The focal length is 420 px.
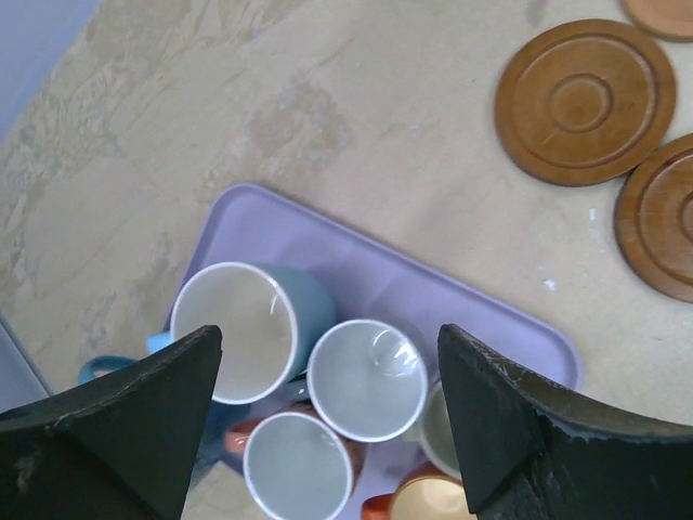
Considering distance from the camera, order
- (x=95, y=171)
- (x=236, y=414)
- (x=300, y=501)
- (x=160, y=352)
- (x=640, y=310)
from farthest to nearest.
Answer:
1. (x=95, y=171)
2. (x=236, y=414)
3. (x=640, y=310)
4. (x=300, y=501)
5. (x=160, y=352)

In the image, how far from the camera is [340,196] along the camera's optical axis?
0.335 metres

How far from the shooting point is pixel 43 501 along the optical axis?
2.42 inches

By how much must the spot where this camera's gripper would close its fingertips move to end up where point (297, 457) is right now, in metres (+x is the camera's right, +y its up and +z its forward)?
(-0.026, -0.095, 0.111)

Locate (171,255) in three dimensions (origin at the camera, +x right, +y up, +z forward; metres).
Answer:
(-0.163, 0.008, 0.380)

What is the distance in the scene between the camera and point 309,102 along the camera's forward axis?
0.344 meters

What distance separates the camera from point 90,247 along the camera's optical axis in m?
0.408

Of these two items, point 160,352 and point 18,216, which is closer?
point 160,352

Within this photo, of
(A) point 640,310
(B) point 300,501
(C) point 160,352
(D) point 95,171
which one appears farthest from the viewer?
(D) point 95,171

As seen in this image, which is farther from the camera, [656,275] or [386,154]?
[386,154]

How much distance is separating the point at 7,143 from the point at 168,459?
50.0 cm

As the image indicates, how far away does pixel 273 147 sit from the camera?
0.352 metres

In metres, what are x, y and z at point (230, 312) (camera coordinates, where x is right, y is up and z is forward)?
(-0.084, -0.034, 0.292)

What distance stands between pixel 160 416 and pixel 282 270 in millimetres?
170

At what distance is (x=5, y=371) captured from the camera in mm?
457

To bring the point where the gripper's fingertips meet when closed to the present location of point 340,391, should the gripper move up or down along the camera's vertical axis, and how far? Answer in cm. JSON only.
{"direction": "down", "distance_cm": 5.4}

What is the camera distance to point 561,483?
0.065 metres

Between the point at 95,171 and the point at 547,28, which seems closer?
the point at 547,28

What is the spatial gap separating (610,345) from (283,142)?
11.26 inches

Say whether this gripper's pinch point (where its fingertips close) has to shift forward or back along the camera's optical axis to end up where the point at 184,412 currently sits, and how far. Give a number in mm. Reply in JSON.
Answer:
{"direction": "back", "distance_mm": 35}

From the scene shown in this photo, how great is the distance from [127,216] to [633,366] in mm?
431

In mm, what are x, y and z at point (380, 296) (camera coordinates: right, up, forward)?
(22, -25, 321)

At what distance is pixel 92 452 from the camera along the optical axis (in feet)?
0.237

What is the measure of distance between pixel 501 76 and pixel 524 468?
0.292 meters

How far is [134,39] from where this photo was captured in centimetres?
39.6

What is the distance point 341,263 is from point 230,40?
0.222 m

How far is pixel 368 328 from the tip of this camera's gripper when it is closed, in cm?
11.8
